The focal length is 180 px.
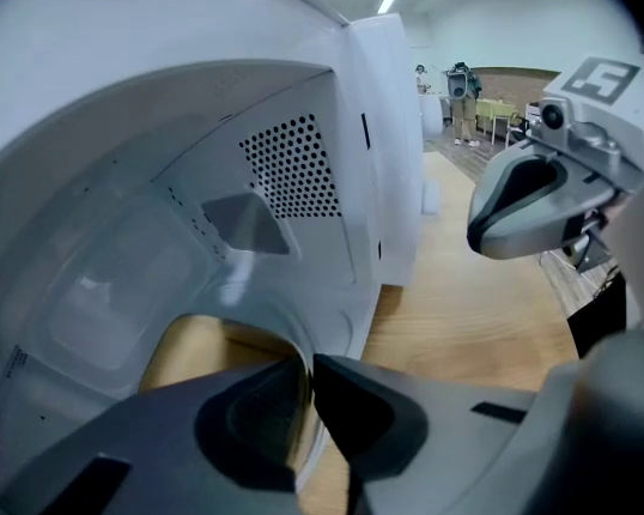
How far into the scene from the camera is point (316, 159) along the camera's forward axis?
9.4cm

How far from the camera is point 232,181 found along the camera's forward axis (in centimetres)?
12.9

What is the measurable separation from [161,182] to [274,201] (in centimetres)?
17.1

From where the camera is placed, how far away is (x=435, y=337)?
0.172 m

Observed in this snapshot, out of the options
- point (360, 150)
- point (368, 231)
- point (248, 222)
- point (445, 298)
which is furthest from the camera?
point (445, 298)

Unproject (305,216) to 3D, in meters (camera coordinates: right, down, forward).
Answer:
(-0.011, -0.030, 0.129)

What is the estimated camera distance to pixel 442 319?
183 mm

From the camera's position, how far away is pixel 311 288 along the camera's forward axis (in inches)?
7.54

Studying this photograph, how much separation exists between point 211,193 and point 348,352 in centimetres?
19.5

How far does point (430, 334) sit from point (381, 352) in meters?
0.058

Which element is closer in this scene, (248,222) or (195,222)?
(248,222)

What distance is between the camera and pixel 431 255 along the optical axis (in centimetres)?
24.4

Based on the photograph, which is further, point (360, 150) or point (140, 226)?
point (140, 226)

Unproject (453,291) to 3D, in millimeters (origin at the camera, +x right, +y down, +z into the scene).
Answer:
(165, 41, 201)

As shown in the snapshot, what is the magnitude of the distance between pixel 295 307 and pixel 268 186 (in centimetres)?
12.3

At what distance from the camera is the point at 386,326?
19.3 centimetres

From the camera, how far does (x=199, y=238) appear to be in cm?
23.0

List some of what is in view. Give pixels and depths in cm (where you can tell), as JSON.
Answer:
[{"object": "light wooden tabletop", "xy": [468, 317], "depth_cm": 17.4}, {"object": "white microwave", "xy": [134, 222]}, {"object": "perforated vent panel", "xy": [293, 169], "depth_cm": 10.4}]
